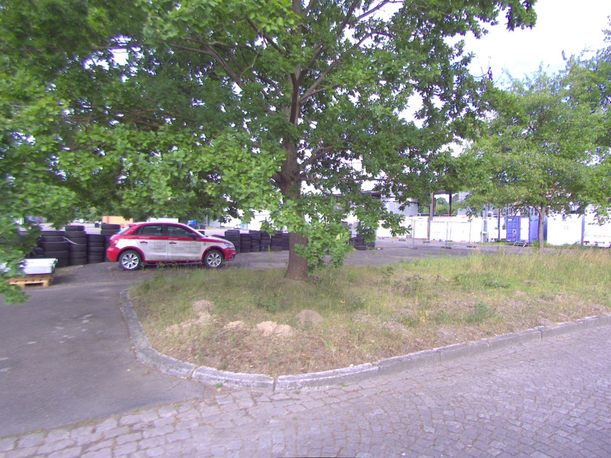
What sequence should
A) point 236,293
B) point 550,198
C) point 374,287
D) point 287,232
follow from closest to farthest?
point 287,232, point 236,293, point 374,287, point 550,198

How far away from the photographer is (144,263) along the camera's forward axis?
42.4ft

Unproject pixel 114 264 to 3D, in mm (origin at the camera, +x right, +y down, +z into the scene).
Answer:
(-5761, 1043, 11647)

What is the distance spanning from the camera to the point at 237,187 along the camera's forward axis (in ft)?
12.1

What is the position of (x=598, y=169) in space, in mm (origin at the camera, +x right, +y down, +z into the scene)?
(11227, -2186, 13940)

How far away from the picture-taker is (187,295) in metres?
6.43

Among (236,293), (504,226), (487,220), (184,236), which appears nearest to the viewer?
(236,293)

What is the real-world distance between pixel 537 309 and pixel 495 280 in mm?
1622

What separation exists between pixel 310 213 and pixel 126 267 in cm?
804

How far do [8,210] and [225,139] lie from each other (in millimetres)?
2046

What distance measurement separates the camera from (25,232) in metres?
3.78

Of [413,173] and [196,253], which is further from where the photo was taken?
[196,253]

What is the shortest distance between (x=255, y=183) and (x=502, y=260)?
372 inches

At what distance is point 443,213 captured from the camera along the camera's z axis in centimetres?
4587

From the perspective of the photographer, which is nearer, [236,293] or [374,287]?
[236,293]

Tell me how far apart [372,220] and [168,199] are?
351 cm

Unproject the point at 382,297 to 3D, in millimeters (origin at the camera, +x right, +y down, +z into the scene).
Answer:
(1359, 1157, 6601)

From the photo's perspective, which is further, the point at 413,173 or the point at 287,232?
the point at 413,173

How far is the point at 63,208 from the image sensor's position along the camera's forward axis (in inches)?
146

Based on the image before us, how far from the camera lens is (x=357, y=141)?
5.82m

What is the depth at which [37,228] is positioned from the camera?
3.87 meters

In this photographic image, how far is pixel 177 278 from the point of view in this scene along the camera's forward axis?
8.71m

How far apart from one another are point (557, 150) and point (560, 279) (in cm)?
755
